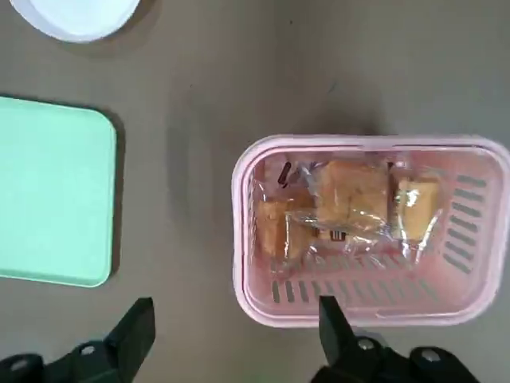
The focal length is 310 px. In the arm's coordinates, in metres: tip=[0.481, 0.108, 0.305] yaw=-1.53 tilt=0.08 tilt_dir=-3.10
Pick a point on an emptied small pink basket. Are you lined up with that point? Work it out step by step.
Emptied small pink basket: pixel (452, 286)
Where the gripper would land: (247, 218)
Gap right in the picture ≈ 0.247 m
Gap up in the picture ≈ -0.107 m
Picture right, in the arm's axes = (cos(yaw), sin(yaw)) = (cos(-1.53), sin(-1.53)) = (0.041, -0.999)
Picture up, in the arm's axes = (-sin(yaw), cos(yaw)) = (0.999, 0.041)
Move = gap right × picture right + gap up × picture up = 0.247 × (0.041, -0.999) + (-0.107) × (0.999, 0.041) = (-0.097, -0.251) m
Goal = tip + move = (0.481, 0.108) + (-0.097, -0.251) = (0.384, -0.143) m
Distance to move = √((-0.097)² + (-0.251)²) = 0.269 m
Lined up (within 0.02 m)? 0.269 ≥ 0.02, so no
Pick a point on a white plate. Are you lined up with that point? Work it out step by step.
White plate: pixel (68, 20)
Where the gripper would land: (247, 218)
Gap right in the picture ≈ -0.233 m
Gap up in the picture ≈ 0.228 m
Picture right, in the arm's axes = (cos(yaw), sin(yaw)) = (cos(-1.53), sin(-1.53)) = (0.041, -0.999)
Picture up, in the arm's axes = (-sin(yaw), cos(yaw)) = (0.999, 0.041)
Move = gap right × picture right + gap up × picture up = -0.233 × (0.041, -0.999) + 0.228 × (0.999, 0.041) = (0.218, 0.242) m
Goal = tip + move = (0.481, 0.108) + (0.218, 0.242) = (0.699, 0.350) m
Distance to move = √(0.218² + 0.242²) = 0.326 m
Lined up (within 0.02 m)? 0.326 ≥ 0.02, so no
